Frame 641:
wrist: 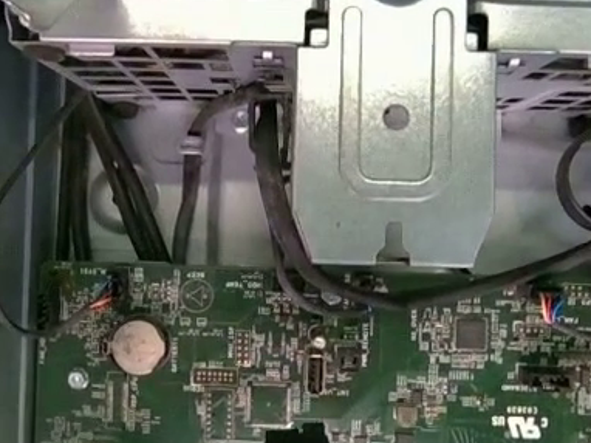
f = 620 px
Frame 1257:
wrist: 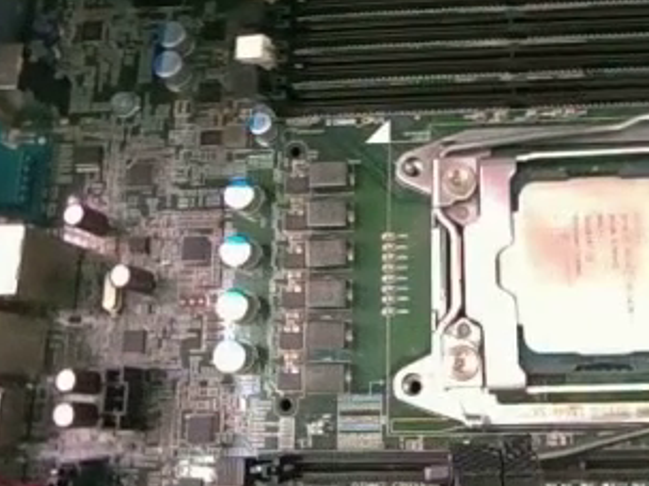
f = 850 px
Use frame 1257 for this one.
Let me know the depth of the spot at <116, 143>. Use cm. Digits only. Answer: 24.4
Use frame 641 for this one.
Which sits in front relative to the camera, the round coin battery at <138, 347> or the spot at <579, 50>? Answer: spot at <579, 50>
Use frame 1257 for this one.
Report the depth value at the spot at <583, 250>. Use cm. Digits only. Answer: 20.3
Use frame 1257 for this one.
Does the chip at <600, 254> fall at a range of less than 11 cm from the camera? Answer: no
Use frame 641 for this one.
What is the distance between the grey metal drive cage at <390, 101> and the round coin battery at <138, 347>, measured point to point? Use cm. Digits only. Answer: 13.4
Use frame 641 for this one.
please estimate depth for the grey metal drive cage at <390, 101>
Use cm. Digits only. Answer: 14.8
